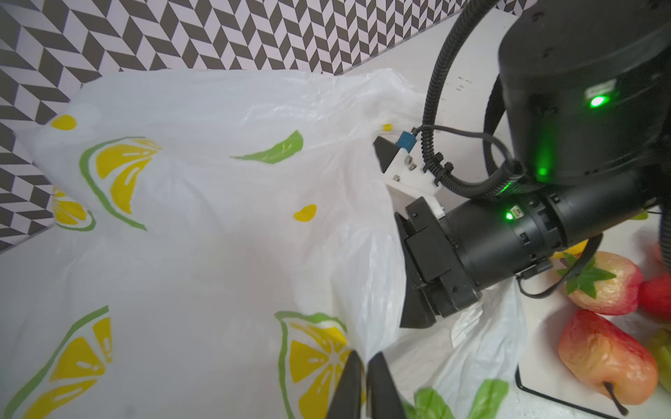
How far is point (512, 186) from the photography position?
0.427 feet

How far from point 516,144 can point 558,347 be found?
21.0cm

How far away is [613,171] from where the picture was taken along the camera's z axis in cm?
10.7

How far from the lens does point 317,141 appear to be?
182mm

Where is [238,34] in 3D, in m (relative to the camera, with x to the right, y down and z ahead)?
(-0.188, -0.289, 0.384)

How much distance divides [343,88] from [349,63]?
414 millimetres

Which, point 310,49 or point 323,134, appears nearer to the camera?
point 323,134

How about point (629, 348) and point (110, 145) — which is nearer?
point (110, 145)

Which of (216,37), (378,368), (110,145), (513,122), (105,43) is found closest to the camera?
(378,368)

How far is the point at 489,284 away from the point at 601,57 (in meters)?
0.110

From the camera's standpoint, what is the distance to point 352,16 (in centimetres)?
47.6

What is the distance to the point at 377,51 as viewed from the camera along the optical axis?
552 millimetres

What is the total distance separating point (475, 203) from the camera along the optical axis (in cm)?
14.9

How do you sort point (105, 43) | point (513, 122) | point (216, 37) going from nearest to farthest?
point (513, 122), point (105, 43), point (216, 37)

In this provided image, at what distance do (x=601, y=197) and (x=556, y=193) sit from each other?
1.9cm

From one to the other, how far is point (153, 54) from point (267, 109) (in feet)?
1.010

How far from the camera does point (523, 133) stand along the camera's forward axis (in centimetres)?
11.1

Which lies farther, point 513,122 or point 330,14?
point 330,14

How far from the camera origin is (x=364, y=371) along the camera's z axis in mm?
79

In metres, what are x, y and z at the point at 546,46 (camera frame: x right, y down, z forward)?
(0.074, -0.064, 0.090)

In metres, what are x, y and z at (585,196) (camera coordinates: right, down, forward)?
(0.121, -0.013, 0.122)

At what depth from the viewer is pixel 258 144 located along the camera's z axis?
18.4 cm

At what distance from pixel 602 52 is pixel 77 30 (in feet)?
1.642
